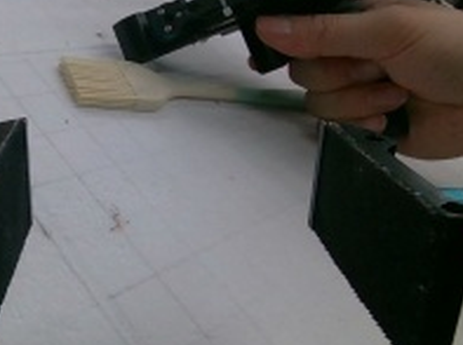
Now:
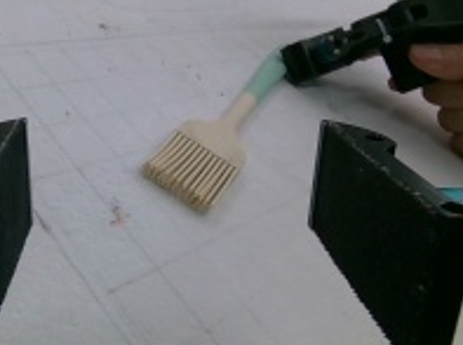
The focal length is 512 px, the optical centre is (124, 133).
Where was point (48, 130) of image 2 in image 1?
[47, 137]
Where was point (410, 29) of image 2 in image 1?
moved
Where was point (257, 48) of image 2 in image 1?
hidden
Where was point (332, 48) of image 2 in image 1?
moved
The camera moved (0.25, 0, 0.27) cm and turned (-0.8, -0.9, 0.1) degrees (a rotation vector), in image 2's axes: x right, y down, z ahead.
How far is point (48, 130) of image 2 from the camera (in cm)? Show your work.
In image 1: (47, 137)
Lens distortion: small
With the camera's turn undone = (47, 137) rotated by (0.8, 0.9, -0.1) degrees = (55, 130)
Parallax in x = 55 − 48 = 7 px, too small to triangulate
Depth by eye ≈ 19.8 cm
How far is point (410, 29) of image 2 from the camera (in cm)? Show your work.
In image 1: it moved, so can't triangulate
Depth by eye ≈ 28.3 cm
